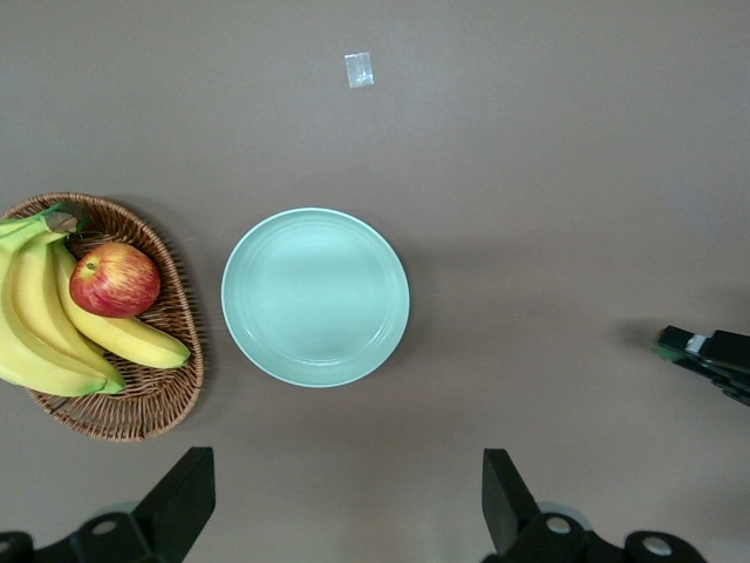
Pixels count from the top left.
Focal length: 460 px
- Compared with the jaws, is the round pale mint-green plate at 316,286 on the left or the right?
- For the round pale mint-green plate at 316,286, it's left.
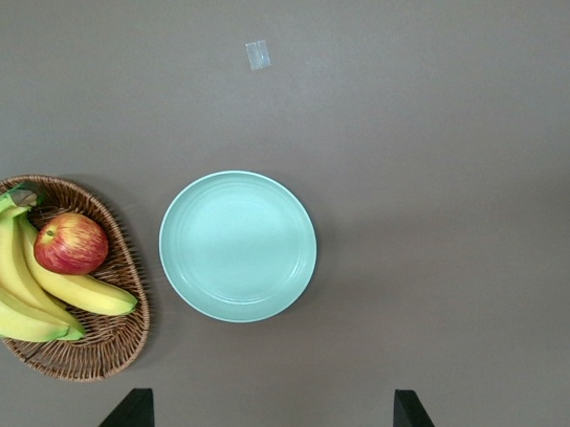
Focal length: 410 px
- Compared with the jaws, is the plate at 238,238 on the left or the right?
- For the plate at 238,238, it's left.
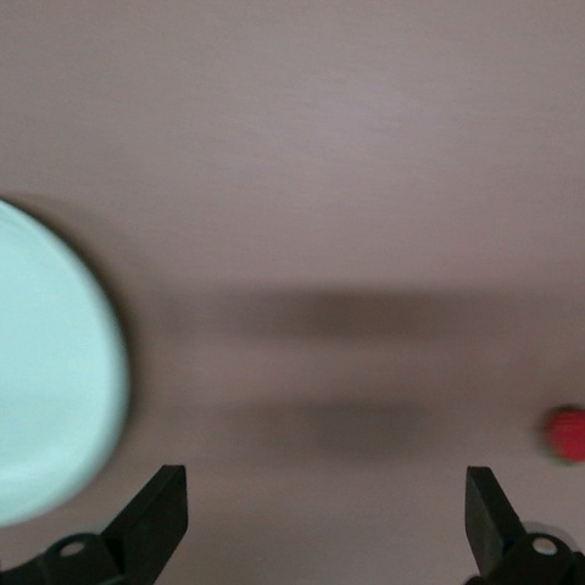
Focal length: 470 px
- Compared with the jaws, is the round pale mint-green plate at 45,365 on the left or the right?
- For the round pale mint-green plate at 45,365, it's left.
